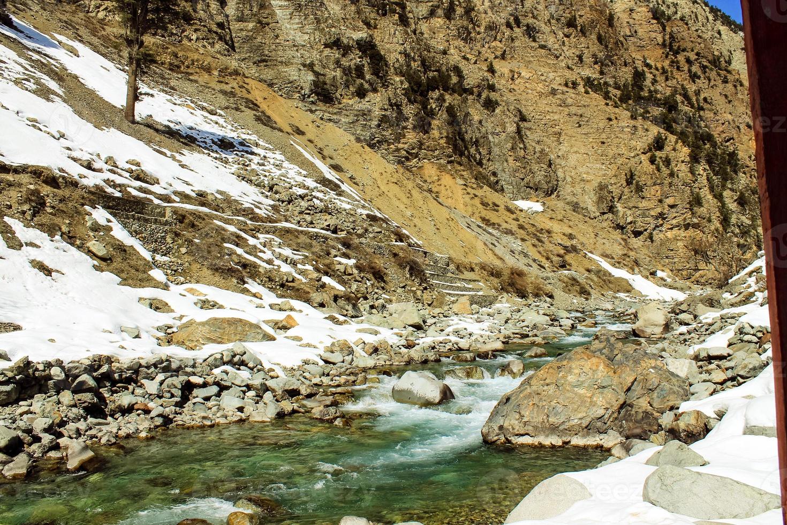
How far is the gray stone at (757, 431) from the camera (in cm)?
620.7
